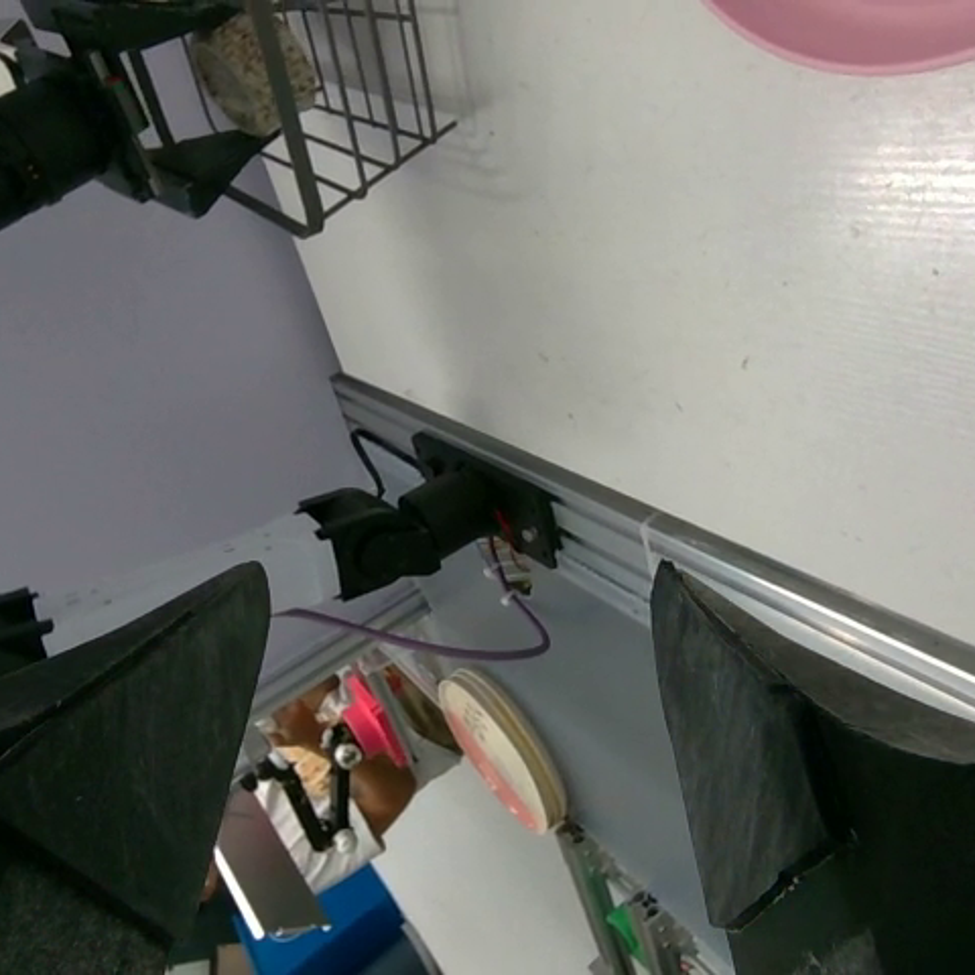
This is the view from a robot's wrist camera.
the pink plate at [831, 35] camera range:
24 cm
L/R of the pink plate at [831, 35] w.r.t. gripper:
Right
